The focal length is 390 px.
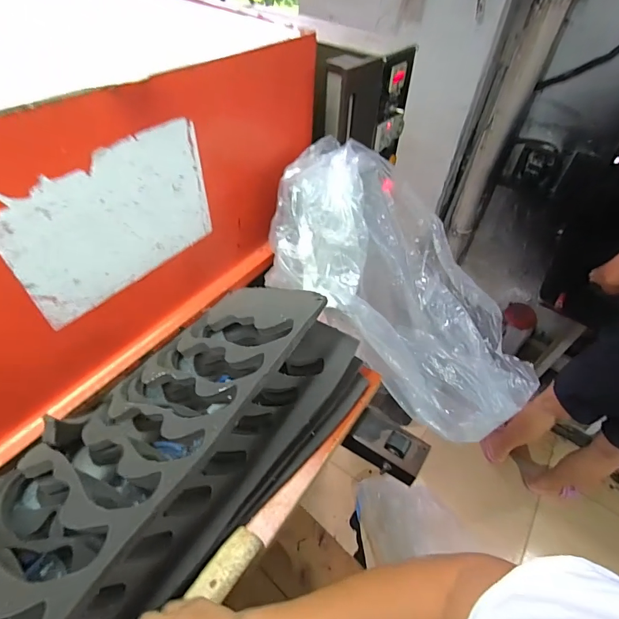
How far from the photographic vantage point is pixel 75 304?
1.561 ft

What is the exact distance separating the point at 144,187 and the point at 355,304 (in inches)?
12.25

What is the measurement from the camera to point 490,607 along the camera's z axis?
25.7 centimetres

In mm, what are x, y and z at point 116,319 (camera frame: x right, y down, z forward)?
(-264, 14, 555)

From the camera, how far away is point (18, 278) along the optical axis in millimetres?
410

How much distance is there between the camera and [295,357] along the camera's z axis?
61.3cm

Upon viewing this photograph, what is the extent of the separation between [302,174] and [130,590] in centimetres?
56.2

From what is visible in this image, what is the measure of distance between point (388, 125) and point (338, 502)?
1.30 metres

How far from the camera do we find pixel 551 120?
1.28 m

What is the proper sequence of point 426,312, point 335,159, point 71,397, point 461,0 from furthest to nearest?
point 461,0 → point 426,312 → point 335,159 → point 71,397

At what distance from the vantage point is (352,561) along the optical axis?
4.138 ft

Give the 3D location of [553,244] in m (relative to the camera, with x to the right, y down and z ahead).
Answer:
(1.017, -0.269, 1.539)

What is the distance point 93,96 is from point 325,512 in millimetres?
1389

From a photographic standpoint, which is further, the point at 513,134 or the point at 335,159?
the point at 513,134

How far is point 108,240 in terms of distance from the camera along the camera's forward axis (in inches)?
18.62

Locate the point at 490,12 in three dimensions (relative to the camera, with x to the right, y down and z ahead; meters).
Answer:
(0.529, -0.860, 1.096)

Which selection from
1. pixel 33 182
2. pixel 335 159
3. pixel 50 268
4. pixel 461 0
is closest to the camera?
pixel 33 182

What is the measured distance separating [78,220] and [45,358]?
6.91 inches

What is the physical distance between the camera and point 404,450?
1.972 ft

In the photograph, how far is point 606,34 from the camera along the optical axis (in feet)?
3.49

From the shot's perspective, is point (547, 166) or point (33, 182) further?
point (547, 166)

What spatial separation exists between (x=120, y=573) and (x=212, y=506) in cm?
10.4

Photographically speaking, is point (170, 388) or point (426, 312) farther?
point (426, 312)
